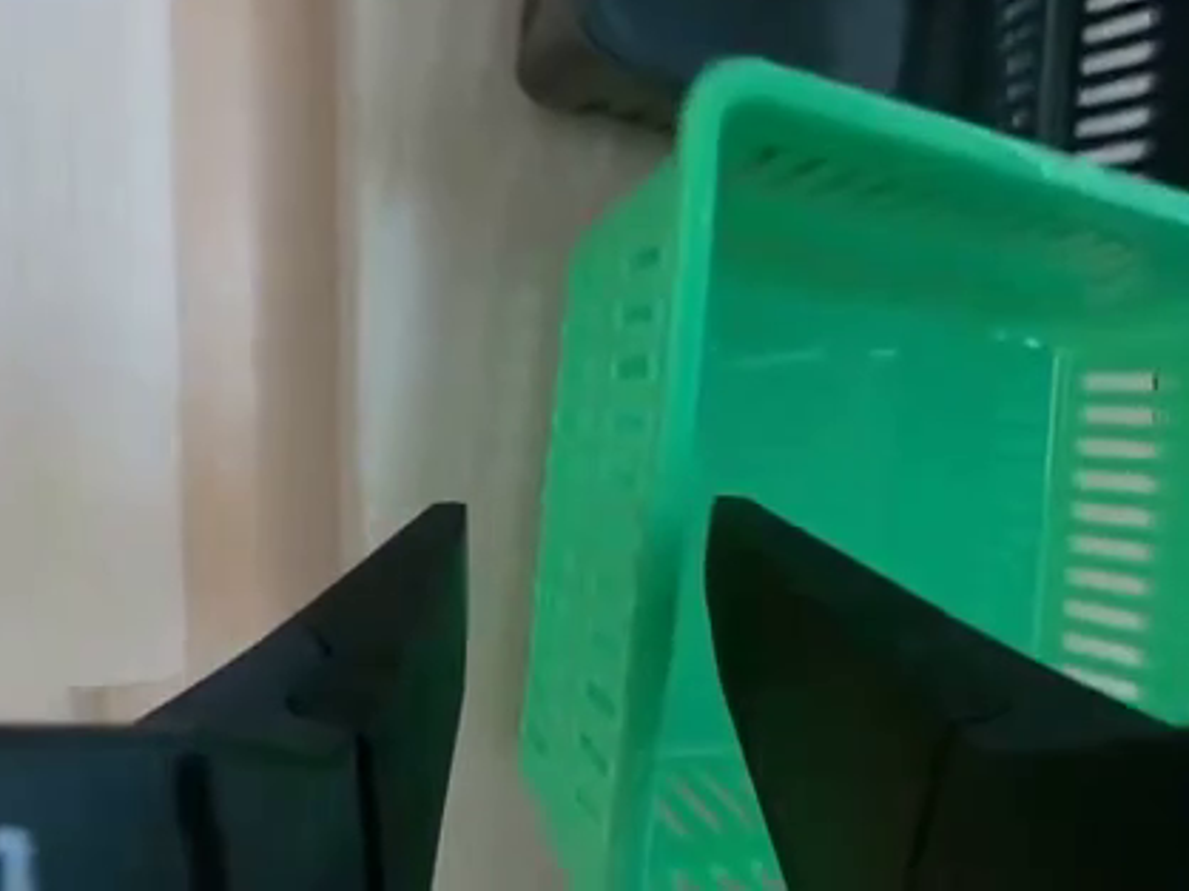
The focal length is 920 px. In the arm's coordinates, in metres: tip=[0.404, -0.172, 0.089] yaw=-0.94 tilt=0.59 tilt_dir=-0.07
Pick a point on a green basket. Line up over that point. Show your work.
Green basket: pixel (934, 337)
Spot straight below the gripper: (582, 539)
Error right in the picture ≈ 0.110 m
Error up in the picture ≈ 0.035 m
Picture right, in the arm's axes = (cos(yaw), sin(yaw)) = (cos(-0.94), sin(-0.94)) = (0.590, -0.808)
Picture up, in the arm's axes = (-sin(yaw), cos(yaw)) = (0.808, 0.590)
Move = error right × picture right + error up × picture up = 0.110 × (0.590, -0.808) + 0.035 × (0.808, 0.590) = (0.093, -0.068) m
Target = tip + move = (0.404, -0.172) + (0.093, -0.068) = (0.497, -0.240) m
Length of the move = √(0.093² + (-0.068)²) = 0.115 m
Lined up before the move (within 0.02 m)? 0.115 ≥ 0.02, so no
